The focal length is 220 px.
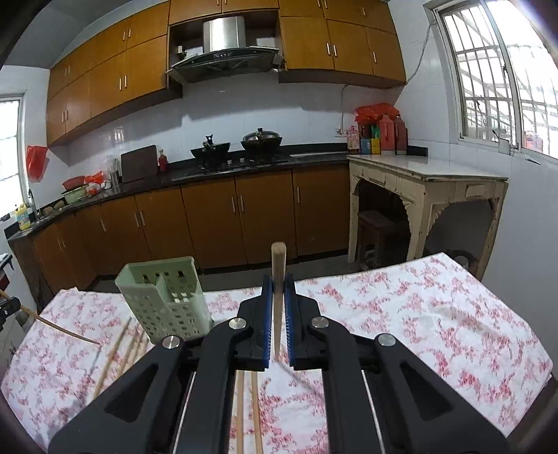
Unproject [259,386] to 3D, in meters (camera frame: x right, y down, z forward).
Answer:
(-0.028, 0.227, 0.245)

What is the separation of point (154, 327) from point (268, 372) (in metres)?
0.199

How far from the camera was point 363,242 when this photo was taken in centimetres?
136.5

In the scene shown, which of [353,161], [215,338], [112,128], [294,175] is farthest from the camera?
[112,128]

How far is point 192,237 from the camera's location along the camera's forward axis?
1.476 metres

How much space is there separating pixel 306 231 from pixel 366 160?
2.252ft

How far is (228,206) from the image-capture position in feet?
4.670

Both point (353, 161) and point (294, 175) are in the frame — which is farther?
point (294, 175)

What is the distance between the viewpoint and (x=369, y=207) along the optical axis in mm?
1483

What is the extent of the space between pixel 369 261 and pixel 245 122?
1.536m

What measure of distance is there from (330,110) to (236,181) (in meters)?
1.164

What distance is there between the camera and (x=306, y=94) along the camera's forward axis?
1693mm

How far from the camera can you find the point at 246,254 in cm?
158.8

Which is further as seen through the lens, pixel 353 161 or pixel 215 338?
pixel 353 161

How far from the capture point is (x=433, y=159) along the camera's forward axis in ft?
3.740

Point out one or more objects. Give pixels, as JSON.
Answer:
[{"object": "holder", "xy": [163, 297]}]

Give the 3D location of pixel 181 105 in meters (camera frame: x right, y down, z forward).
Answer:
(-0.889, -1.106, 1.596)

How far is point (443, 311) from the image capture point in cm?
31.4
